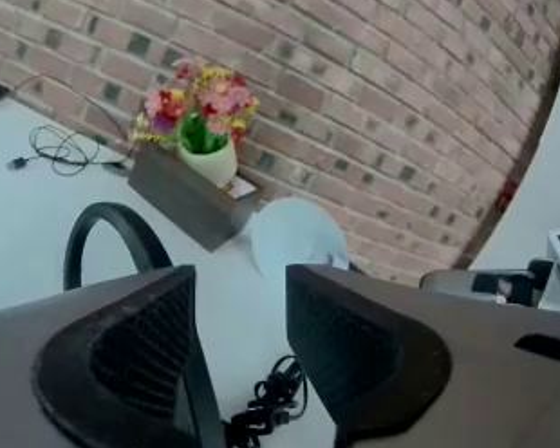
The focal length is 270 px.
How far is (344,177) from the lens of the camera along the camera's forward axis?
2.191 feet

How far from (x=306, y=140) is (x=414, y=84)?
30.5cm

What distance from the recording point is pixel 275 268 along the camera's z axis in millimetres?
434

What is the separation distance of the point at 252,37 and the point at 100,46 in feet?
1.058

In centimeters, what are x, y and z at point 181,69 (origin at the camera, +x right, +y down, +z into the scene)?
(-14.9, -23.0, 35.0)

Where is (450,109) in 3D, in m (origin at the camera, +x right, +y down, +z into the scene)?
(0.462, -0.270, 0.634)

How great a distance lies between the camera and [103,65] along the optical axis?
0.417m

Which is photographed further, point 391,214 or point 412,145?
point 391,214

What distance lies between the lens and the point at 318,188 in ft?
2.193

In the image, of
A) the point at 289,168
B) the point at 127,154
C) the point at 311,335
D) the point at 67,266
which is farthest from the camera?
the point at 289,168

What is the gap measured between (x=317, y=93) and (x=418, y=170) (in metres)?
0.362

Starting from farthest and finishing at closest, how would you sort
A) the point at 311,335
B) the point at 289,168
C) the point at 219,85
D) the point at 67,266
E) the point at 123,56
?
1. the point at 289,168
2. the point at 123,56
3. the point at 219,85
4. the point at 67,266
5. the point at 311,335

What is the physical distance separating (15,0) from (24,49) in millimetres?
119

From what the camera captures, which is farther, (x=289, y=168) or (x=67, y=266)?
(x=289, y=168)

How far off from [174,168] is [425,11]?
664 mm

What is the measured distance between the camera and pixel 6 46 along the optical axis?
0.332 m

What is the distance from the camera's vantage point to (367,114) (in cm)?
59.4

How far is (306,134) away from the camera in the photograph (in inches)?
23.18

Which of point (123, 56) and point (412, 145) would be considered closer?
point (123, 56)

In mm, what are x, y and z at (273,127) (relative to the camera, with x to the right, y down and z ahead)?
(-10, -206, 565)

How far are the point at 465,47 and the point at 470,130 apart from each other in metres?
0.230

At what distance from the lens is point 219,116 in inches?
13.24

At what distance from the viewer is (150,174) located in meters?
0.415
